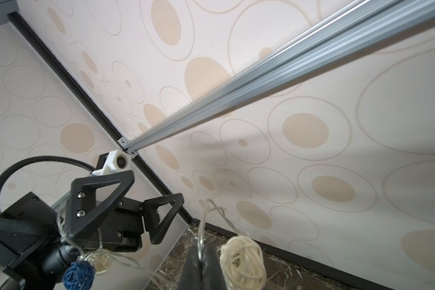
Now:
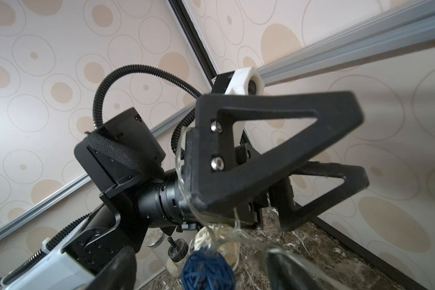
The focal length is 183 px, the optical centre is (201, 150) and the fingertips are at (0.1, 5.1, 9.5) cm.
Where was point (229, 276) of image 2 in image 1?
[89, 270]
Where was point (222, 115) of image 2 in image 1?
[86, 188]
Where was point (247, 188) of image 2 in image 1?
[93, 220]
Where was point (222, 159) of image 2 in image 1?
[84, 210]
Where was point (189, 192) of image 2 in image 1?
[65, 231]
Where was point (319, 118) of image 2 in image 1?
[121, 182]
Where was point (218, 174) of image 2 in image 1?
[80, 218]
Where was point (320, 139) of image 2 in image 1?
[120, 191]
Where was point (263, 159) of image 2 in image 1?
[100, 205]
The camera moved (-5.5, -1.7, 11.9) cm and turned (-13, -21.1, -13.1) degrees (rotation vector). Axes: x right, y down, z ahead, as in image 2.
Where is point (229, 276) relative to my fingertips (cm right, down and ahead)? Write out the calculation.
In image 1: (89, 270)
Lens distortion: small
With the camera's turn undone = (89, 270) rotated by (13, 21.1, 13.1) degrees = (159, 191)
Parallax in y = 191 − 276 = -85 px
Pixels from centre = 191 − 150 = 41 px
Depth = (focal length × move down − pixels from centre × move ahead) / parallax = (183 × (-1.7) − 41 × 11.9) / (-85) = (-311.1 − 487.9) / (-85) = -799 / (-85) = 9.4 cm
Right of the camera ≈ 1.4 cm
Down from the camera ≈ 6.0 cm
Offset = (right, down, depth) − fingertips = (1.4, 6.0, 9.4) − (0.1, 5.1, 9.5) = (1.3, 0.9, -0.1) cm
Between the fingers? yes
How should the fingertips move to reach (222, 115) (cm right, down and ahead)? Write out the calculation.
In image 1: (86, 188)
Lens distortion: small
With the camera's turn undone = (86, 188) rotated by (13, 21.1, 13.1) degrees = (165, 128)
Parallax in x = 165 − 222 = -57 px
Pixels from centre = 165 − 201 = -36 px
Depth = (focal length × move right − pixels from centre × move ahead) / parallax = (183 × (-5.5) − (-36) × 11.9) / (-57) = (-1006.5 − (-428.4)) / (-57) = -578.1 / (-57) = 10.1 cm
Right of the camera ≈ 1.2 cm
Down from the camera ≈ -1.8 cm
Offset = (right, down, depth) − fingertips = (1.2, -1.8, 10.1) − (0.1, 5.1, 9.5) = (1.1, -6.9, 0.6) cm
Between the fingers? no
